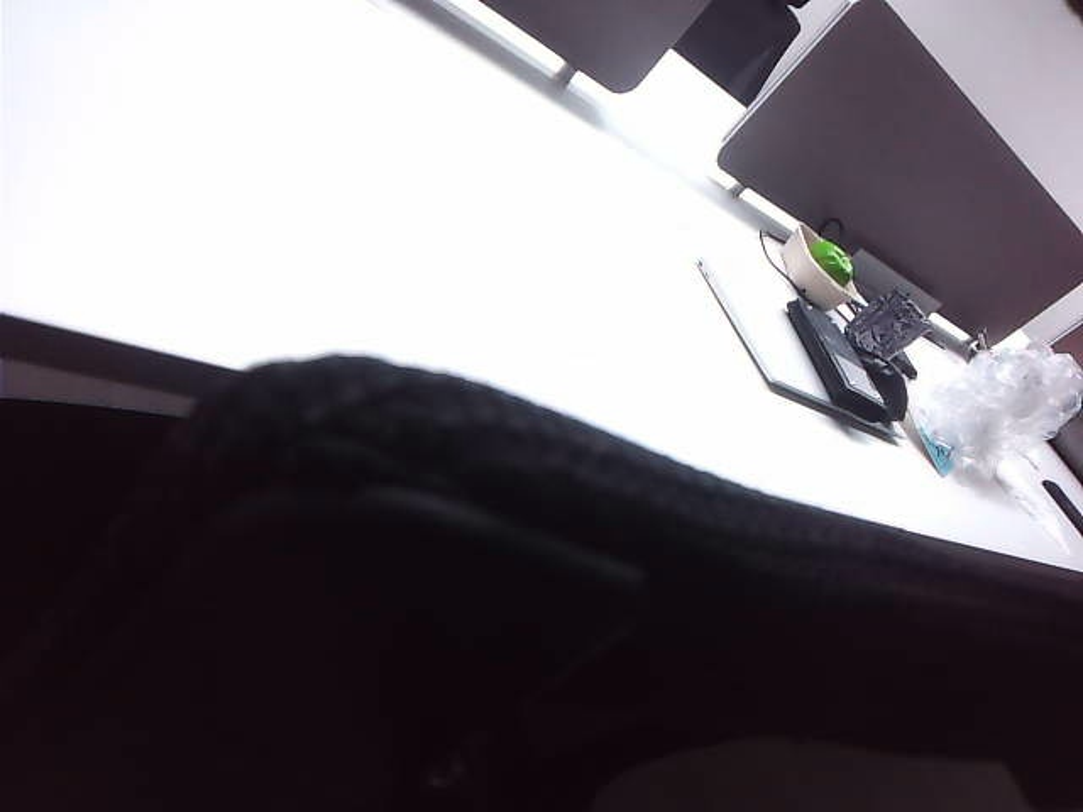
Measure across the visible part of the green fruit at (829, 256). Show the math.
Physical span ≈ 8.9 cm
Edge pixels: (816, 243), (852, 279)
Span in the image = √((852 - 816)² + (279 - 243)²) = 51 px
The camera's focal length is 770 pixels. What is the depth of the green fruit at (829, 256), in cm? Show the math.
Distance from the camera = focal length × physical span / span in the image = 770 × 8.9 / 51 = 134.4 cm
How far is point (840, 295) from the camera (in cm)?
121.0
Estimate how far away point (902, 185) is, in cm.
148.3
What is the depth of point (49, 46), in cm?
43.2
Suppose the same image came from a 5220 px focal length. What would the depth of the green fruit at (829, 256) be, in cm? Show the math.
Distance from the camera = focal length × physical span / span in the image = 5220 × 8.9 / 51 = 910.9 cm
